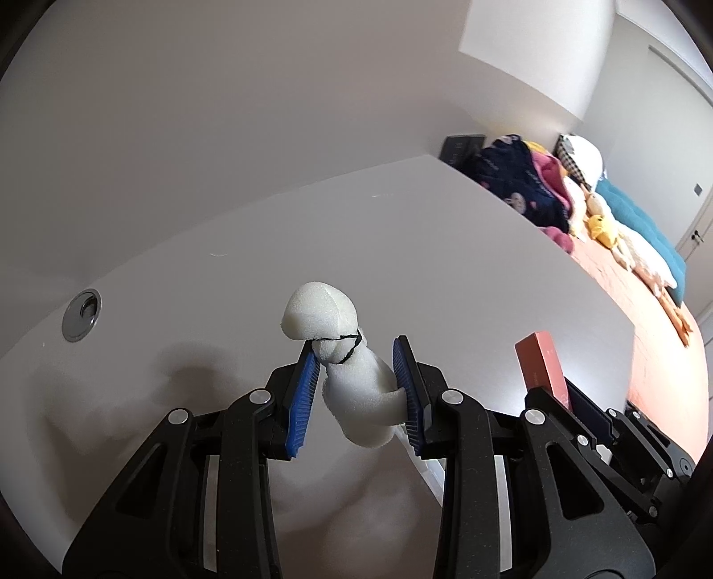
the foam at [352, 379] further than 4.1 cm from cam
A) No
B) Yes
B
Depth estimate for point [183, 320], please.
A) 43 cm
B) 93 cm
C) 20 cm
C
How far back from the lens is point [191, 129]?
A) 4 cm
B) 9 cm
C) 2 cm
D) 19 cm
D
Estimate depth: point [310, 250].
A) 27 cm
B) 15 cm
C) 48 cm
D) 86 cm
A
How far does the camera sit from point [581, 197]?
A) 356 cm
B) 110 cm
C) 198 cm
B
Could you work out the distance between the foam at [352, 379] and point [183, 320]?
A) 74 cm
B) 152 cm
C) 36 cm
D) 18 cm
D
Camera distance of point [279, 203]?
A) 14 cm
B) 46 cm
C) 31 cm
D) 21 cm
C
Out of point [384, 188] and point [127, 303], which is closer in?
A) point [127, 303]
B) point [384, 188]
A
